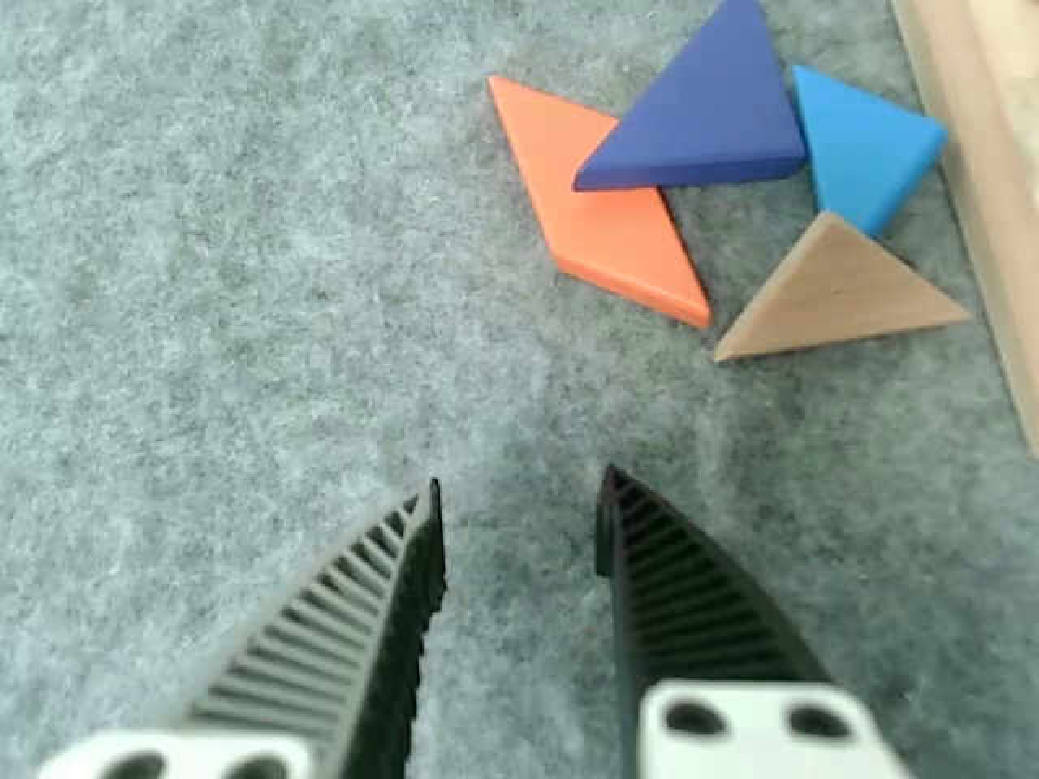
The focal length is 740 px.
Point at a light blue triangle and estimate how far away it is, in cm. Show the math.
Location: (861, 146)
Edges: (825, 209), (872, 95)
Apparent size = sqrt((872 - 825)^2 + (209 - 95)^2) = 123 px
Physical size ≈ 2.3 cm
Depth = focal length * physical size / apparent size = 740 * 2.3 / 123 = 13.8 cm
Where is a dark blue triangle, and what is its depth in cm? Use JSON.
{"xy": [707, 114], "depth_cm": 14.3}
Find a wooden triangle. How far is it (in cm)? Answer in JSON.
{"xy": [836, 292], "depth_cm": 13.2}
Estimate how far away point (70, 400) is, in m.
0.153
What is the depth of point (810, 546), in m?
0.132
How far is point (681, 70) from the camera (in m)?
0.144
